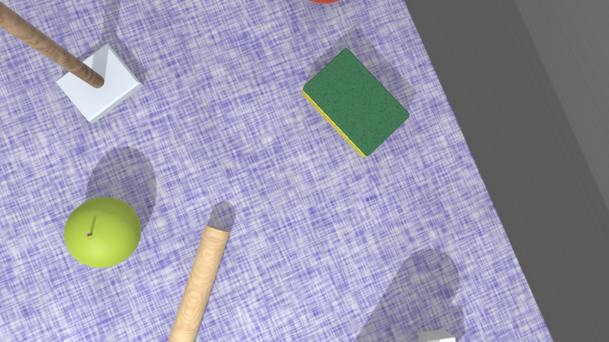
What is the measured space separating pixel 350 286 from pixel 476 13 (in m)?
0.75

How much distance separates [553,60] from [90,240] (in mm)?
801

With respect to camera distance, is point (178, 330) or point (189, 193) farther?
point (189, 193)

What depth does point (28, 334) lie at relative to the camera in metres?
0.43

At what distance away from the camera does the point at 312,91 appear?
1.460 feet

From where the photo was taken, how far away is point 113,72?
17.28 inches

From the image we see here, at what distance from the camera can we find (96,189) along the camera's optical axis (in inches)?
17.51

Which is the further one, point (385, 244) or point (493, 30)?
point (493, 30)

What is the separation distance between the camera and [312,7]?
0.48 metres

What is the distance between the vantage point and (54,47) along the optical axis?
33.5cm

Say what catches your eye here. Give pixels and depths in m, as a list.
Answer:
- sponge (355, 103): 0.448 m

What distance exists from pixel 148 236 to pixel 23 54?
8.93 inches

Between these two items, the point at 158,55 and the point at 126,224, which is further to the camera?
the point at 158,55

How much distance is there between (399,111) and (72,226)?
330 millimetres

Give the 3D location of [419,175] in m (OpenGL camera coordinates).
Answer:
(0.125, -0.005, -0.474)

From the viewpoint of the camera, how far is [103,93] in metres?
0.44

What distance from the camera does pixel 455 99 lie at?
3.873ft

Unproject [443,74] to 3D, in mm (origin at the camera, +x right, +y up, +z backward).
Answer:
(379, 264, -1189)
